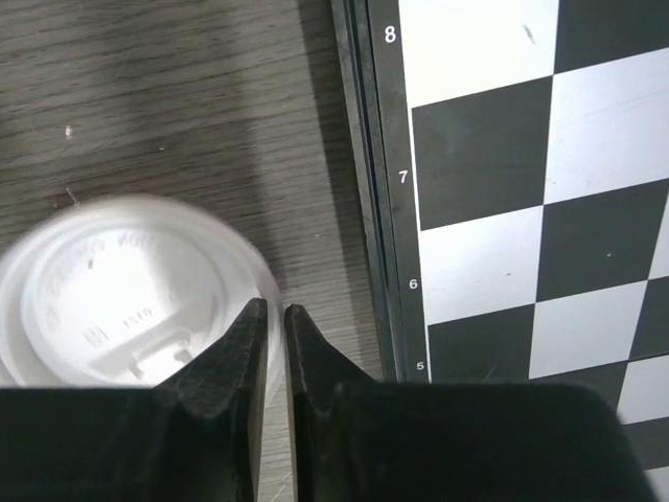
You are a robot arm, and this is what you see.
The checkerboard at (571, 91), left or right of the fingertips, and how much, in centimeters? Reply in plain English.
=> I need to move sideways to line up with the checkerboard at (571, 91), and the move is 7.4 centimeters to the right.
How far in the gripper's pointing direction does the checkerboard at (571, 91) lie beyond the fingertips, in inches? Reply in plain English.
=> The gripper's remaining advance to be level with the checkerboard at (571, 91) is 0.8 inches.
